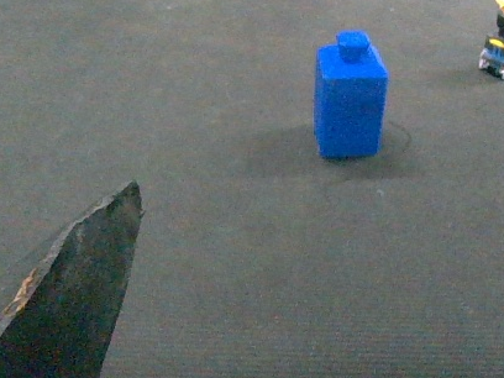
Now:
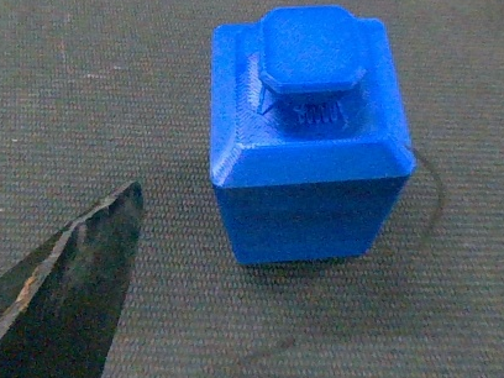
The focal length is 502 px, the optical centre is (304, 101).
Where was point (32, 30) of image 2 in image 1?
[212, 88]
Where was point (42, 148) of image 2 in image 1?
[227, 124]
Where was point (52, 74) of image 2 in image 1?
[225, 102]
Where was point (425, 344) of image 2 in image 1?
[405, 179]
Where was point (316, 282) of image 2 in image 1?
[356, 161]
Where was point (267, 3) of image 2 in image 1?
hidden
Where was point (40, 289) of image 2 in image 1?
on the gripper
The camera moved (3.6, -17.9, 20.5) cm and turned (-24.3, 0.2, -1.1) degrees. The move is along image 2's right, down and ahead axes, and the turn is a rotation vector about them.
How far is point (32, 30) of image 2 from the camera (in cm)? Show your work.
Same point in image 1: (212, 88)
Lens distortion: small
Corrected for the turn = (212, 88) rotated by (24.3, -0.2, 1.1) degrees = (202, -144)
Shift in y = -144 - 30 = -174 px
Pixels from centre = -144 - 101 = -245 px
Depth = (focal length × move down - pixels from centre × move ahead) / shift = (502 × (-17.9) - (-245) × 20.5) / (-174) = (-8985.8 - (-5022.5)) / (-174) = -3963.3 / (-174) = 22.8 cm
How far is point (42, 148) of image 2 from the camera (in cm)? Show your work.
Same point in image 1: (227, 124)
Lens distortion: small
Corrected for the turn = (227, 124) rotated by (24.3, -0.2, 1.1) degrees = (221, -100)
Shift in y = -100 - 148 = -248 px
Pixels from centre = -100 - 101 = -201 px
Depth = (focal length × move down - pixels from centre × move ahead) / shift = (502 × (-17.9) - (-201) × 20.5) / (-248) = (-8985.8 - (-4120.5)) / (-248) = -4865.3 / (-248) = 19.6 cm
